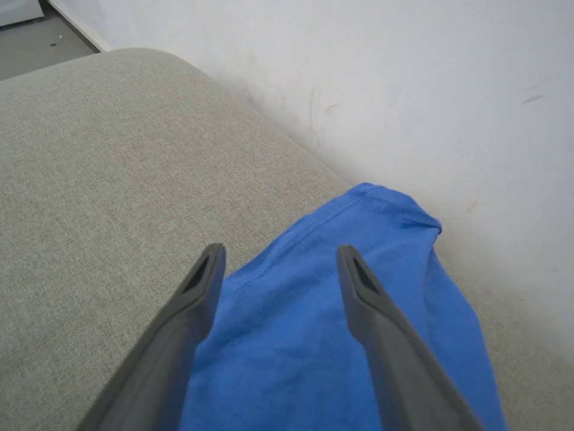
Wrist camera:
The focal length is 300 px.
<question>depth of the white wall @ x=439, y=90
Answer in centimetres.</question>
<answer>32.0</answer>
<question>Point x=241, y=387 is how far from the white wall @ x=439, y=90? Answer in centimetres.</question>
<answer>33.5</answer>
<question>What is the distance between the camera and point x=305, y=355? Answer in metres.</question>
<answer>0.177</answer>
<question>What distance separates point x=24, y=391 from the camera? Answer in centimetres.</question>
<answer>16.2</answer>
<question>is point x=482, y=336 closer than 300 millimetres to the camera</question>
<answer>Yes.</answer>
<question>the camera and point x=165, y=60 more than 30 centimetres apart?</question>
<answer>Yes.</answer>
